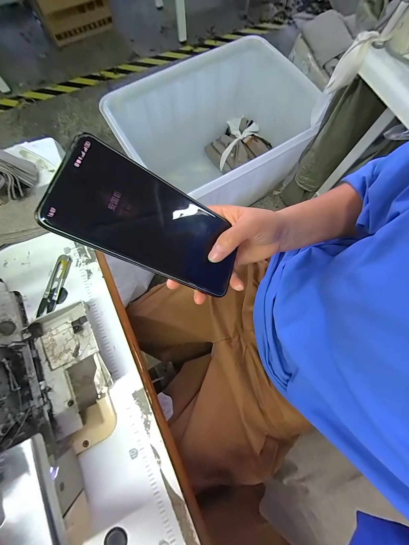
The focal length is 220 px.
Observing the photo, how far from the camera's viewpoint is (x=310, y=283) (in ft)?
1.06

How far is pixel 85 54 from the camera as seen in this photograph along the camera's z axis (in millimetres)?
1423

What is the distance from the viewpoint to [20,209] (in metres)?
0.34

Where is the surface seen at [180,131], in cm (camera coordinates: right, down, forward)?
(-12.4, -73.2, 113.6)

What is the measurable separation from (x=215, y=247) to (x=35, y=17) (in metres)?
2.58

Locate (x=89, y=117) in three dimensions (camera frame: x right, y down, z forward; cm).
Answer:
(-73.8, -99.9, 140.6)

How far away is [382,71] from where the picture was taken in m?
0.47

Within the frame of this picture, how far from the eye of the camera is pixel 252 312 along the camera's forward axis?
1.377ft

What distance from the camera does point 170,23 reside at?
5.344 ft

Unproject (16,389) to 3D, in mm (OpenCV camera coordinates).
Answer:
(-222, 139, 259)

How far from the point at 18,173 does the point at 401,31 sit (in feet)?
2.56

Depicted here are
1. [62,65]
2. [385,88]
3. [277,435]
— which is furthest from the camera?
[62,65]

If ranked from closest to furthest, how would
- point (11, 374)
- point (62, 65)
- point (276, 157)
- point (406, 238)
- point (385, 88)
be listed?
point (406, 238) < point (11, 374) < point (385, 88) < point (276, 157) < point (62, 65)

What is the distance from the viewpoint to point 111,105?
82.9 cm

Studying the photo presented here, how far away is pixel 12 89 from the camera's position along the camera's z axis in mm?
1362

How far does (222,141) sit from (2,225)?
115.7cm

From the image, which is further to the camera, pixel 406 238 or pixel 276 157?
pixel 276 157

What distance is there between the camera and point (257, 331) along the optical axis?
0.41m

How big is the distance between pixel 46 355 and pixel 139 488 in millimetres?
202

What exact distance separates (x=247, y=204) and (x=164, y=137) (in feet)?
1.79

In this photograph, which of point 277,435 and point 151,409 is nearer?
point 151,409

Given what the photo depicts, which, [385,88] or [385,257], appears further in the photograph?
[385,88]

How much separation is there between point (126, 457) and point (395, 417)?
294mm
